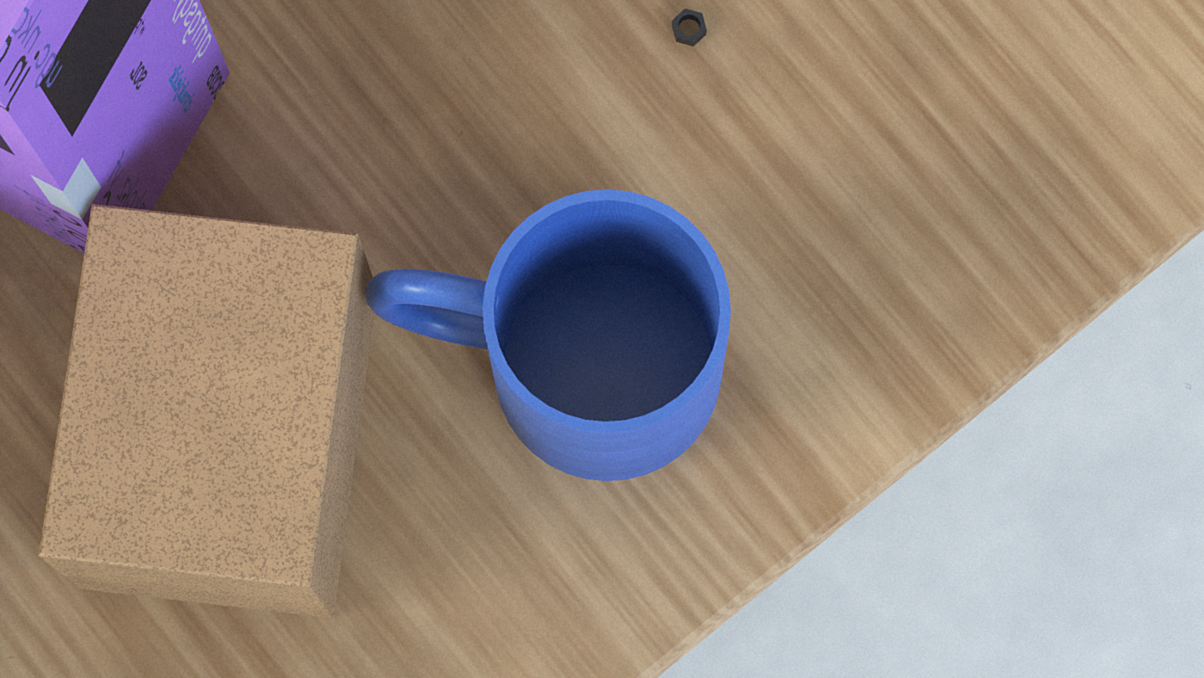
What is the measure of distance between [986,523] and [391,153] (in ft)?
2.376

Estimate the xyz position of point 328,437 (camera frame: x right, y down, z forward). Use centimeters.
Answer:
(-7.6, 2.7, 90.4)

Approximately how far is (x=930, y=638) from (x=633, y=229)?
0.748 m

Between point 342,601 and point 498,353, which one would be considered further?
point 342,601

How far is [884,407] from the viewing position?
3.218 feet

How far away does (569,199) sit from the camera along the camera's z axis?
90.7cm

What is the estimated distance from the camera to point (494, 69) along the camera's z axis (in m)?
1.003

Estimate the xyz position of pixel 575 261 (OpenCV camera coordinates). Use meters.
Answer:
(-0.008, -0.023, 0.976)

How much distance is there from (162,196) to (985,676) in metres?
0.755

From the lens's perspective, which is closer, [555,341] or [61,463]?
[61,463]

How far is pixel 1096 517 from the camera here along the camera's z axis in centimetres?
165.7

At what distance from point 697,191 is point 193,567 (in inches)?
7.98

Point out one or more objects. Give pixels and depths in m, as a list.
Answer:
- box [210, 411]: 0.906 m
- mug [587, 329]: 0.982 m

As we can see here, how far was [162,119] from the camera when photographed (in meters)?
0.955

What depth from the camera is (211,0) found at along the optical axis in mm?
1008

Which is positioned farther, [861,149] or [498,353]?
[861,149]

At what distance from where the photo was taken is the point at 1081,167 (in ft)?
3.266

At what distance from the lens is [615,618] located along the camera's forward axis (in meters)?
0.969
